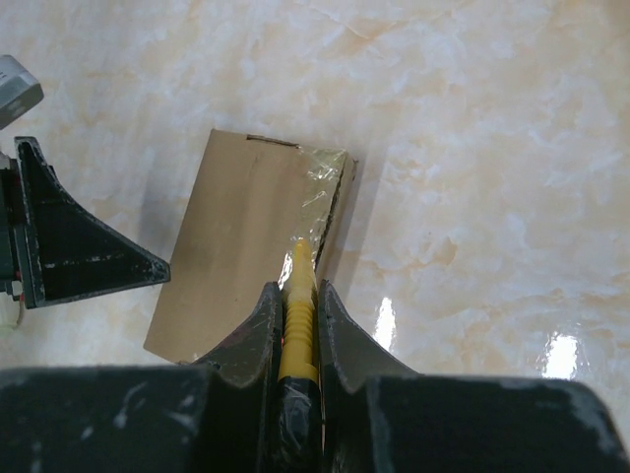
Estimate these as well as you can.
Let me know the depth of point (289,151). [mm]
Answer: 310 mm
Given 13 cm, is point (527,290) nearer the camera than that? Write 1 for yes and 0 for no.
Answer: 0
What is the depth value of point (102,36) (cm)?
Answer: 45.7 cm
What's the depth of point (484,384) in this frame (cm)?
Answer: 3.4 cm
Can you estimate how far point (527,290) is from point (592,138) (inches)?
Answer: 4.6 in
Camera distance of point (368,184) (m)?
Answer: 0.320 m
